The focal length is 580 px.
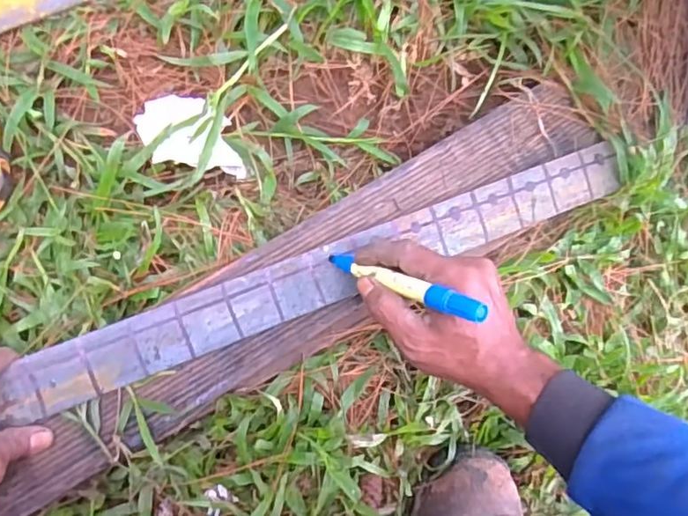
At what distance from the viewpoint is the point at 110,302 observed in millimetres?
478

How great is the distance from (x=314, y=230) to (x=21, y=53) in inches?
11.71

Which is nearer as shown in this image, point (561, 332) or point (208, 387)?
point (208, 387)

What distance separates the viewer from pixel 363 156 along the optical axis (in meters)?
0.56

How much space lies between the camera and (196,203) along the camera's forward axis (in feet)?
1.66

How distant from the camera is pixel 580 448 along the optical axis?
1.205 feet

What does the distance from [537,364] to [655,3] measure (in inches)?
16.03

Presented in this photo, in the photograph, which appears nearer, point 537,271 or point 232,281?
point 232,281

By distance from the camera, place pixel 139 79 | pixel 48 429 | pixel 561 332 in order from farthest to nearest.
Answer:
pixel 561 332 → pixel 139 79 → pixel 48 429

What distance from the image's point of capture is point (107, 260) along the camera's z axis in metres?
0.48

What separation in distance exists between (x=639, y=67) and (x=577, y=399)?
0.37 metres

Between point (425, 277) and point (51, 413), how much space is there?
0.31 meters

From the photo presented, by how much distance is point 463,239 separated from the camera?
1.746 ft

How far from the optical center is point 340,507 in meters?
0.53

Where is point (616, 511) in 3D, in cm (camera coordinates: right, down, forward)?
(16.3, 15.2, 35.6)

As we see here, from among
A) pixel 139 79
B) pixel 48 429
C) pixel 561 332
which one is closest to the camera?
pixel 48 429

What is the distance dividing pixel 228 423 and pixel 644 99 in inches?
19.76

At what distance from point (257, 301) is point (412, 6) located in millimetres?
314

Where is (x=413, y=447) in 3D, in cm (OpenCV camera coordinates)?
(6.5, 17.9, 55.1)

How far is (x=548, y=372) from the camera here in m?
0.41

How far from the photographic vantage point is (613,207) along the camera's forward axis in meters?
0.58

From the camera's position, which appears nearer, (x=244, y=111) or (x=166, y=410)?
(x=166, y=410)

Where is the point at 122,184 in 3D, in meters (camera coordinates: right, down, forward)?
(-0.188, -0.063, 0.486)
